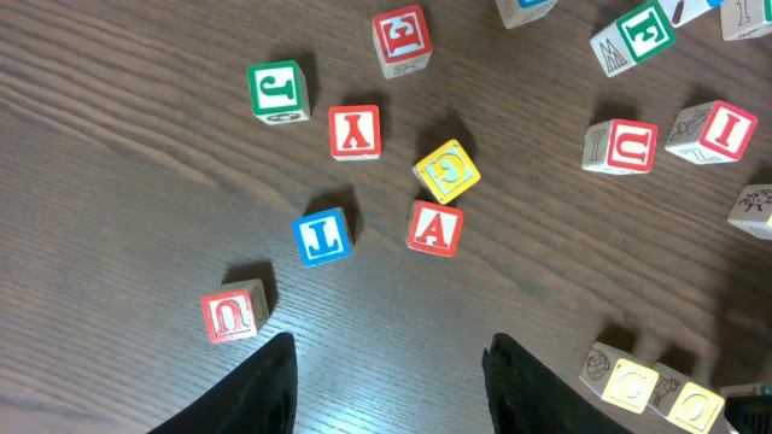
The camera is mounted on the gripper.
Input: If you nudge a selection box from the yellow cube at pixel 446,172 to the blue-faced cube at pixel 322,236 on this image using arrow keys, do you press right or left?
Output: left
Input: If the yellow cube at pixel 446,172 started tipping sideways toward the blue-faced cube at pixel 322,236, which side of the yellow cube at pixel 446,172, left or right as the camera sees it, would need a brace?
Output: left
